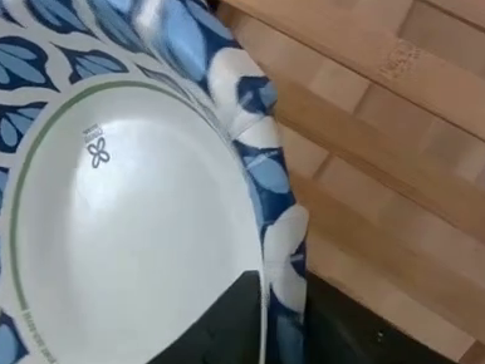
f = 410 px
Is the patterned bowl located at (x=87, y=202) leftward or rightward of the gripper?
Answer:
left
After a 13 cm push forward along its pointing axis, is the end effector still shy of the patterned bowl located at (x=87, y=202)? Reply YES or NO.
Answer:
NO
